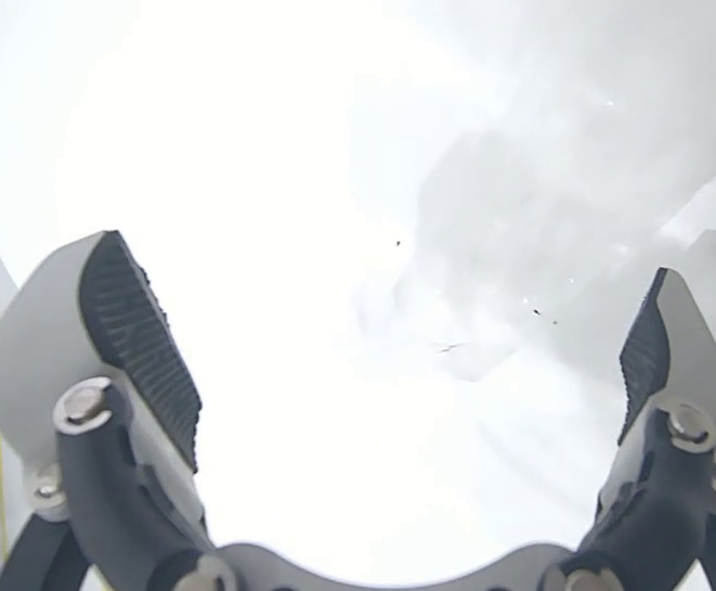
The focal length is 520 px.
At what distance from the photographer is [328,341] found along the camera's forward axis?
0.763 feet

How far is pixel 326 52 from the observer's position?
0.609ft

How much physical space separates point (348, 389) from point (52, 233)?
296mm

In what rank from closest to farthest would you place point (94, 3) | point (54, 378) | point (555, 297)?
point (54, 378) < point (555, 297) < point (94, 3)

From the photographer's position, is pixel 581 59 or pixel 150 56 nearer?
pixel 581 59

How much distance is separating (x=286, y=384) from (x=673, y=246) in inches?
7.28

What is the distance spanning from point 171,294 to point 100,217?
83 millimetres

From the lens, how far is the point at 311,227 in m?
0.219

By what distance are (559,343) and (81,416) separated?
0.432 feet

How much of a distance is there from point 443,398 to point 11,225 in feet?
1.421

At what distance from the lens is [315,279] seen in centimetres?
22.6

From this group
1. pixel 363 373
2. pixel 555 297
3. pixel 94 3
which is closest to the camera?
pixel 555 297

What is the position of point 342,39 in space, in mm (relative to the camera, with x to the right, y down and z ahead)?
(-6, -92, 179)

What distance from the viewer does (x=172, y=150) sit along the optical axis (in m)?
0.267

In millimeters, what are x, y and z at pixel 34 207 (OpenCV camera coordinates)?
(-252, -68, 411)

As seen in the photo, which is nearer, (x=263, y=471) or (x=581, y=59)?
(x=581, y=59)

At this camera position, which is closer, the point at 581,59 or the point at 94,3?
the point at 581,59

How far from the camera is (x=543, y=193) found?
0.150 metres

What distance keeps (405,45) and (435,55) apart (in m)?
0.013

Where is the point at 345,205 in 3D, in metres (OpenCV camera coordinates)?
(-0.005, -0.035, 0.202)

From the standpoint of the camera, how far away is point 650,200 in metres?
0.131

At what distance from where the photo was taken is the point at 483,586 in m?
0.065

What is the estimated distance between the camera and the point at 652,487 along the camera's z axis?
0.071 m
